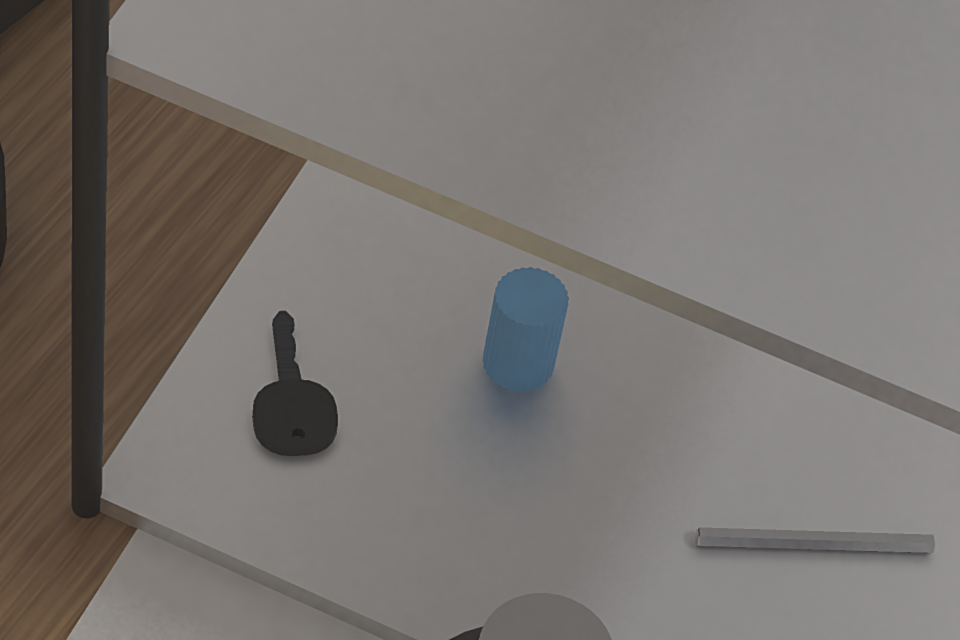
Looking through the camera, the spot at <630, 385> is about 32.5 inches away.
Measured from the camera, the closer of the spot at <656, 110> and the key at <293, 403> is the spot at <656, 110>.
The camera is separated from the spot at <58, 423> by 31.8 inches.
